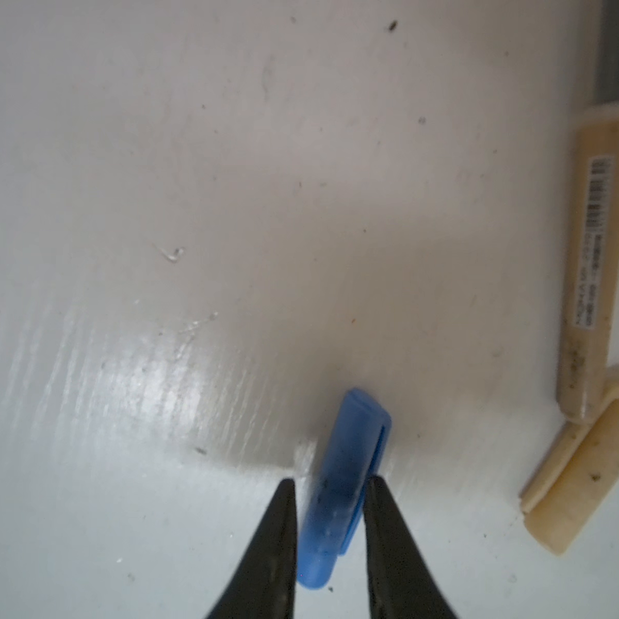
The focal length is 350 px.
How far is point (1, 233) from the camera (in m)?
0.081
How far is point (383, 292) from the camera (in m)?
0.096
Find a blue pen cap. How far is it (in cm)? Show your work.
Pixel: (359, 437)
Edges: (309, 587), (372, 398)
Size in pixels = sqrt((372 - 309)**2 + (587 - 398)**2) = 199 px
Actual size ~ 6.0 cm
Depth = focal length * actual size / size in pixels = 350 * 6.0 / 199 = 10.6 cm
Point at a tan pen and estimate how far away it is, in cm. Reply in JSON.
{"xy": [610, 121], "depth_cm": 8.5}
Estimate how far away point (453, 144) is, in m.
0.089
